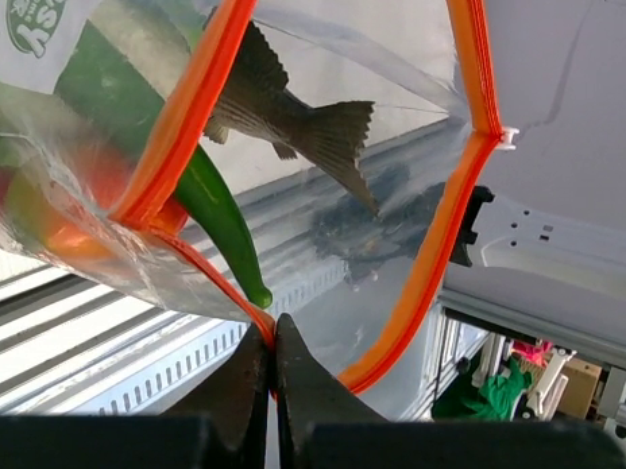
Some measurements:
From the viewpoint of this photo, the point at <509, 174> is 843 mm away.
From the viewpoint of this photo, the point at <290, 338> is 124 mm away.
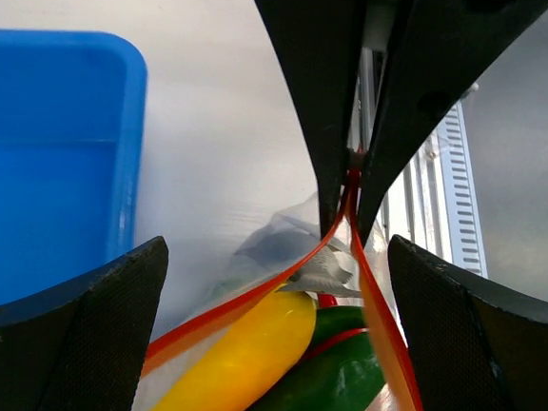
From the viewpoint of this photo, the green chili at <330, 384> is 193 mm away.
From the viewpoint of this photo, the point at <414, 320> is 124 mm away.
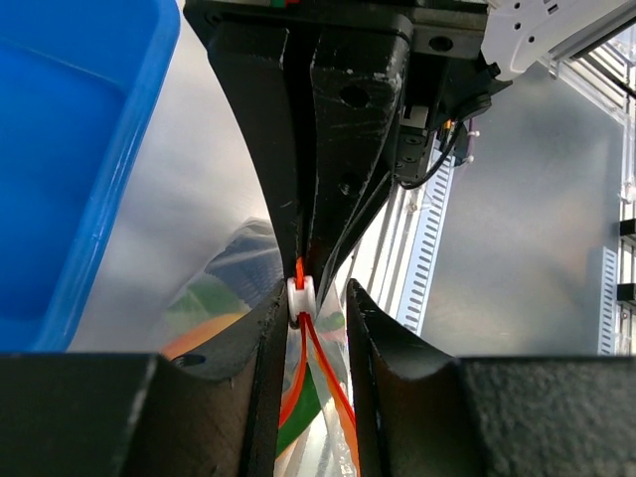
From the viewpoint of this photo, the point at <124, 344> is 344 mm away.
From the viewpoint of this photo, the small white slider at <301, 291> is 153 mm away.
